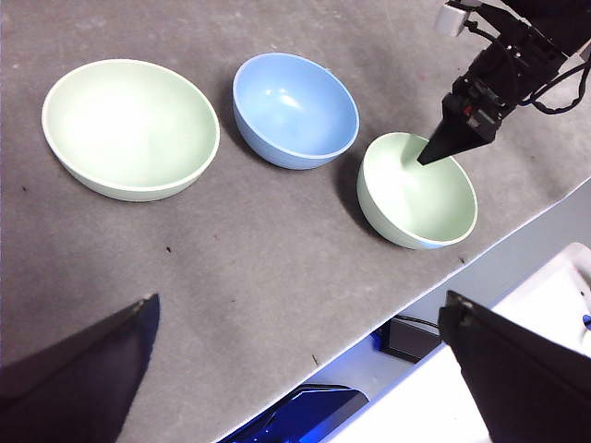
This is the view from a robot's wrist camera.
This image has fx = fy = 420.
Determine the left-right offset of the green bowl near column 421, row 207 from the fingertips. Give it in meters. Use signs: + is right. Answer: 0.140
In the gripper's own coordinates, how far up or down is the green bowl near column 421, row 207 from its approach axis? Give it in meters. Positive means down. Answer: 0.084
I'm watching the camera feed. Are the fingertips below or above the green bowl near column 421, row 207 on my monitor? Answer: below
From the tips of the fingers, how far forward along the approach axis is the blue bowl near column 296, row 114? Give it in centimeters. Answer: 38.6
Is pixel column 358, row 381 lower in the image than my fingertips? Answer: yes
